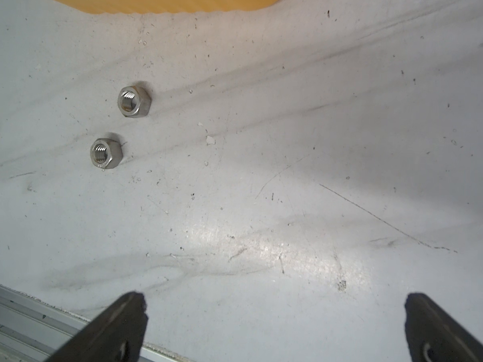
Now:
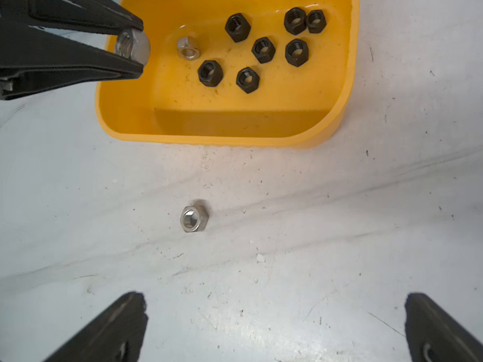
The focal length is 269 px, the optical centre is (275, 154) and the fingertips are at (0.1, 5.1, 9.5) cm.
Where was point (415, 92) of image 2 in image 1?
out of view
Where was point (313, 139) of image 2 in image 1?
out of view
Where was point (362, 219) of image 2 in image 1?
[318, 90]
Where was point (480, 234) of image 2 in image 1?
[440, 97]
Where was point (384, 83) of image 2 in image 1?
out of view
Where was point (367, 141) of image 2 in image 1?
out of view
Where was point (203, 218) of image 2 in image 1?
[144, 101]
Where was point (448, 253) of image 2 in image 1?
[405, 119]
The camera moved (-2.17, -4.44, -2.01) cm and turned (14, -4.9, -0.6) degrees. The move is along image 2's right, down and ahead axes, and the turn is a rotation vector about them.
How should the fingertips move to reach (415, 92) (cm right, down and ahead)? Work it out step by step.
Same point in image 1: out of view, so can't triangulate
Estimated depth ≈ 22.5 cm
Right of the camera ≈ 11.7 cm
Down from the camera ≈ -4.9 cm
From the fingertips = (right, down, depth) − fingertips = (11.7, -4.9, 22.5) − (0.1, 5.1, 9.5) = (11.6, -10.0, 13.0) cm
Is that point where the fingertips would close? no
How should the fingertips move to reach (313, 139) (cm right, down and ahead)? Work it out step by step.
Same point in image 1: out of view, so can't triangulate
Estimated depth ≈ 18.6 cm
Right of the camera = (x − centre x) × depth ÷ focal length = (313 − 275) × 18.6 ÷ 269 = 2.6 cm
Down from the camera = (y − centre y) × depth ÷ focal length = (139 − 154) × 18.6 ÷ 269 = -1.0 cm
From the fingertips = (right, down, depth) − fingertips = (2.6, -1.0, 18.6) − (0.1, 5.1, 9.5) = (2.5, -6.1, 9.1) cm
Is that point where the fingertips would close? no
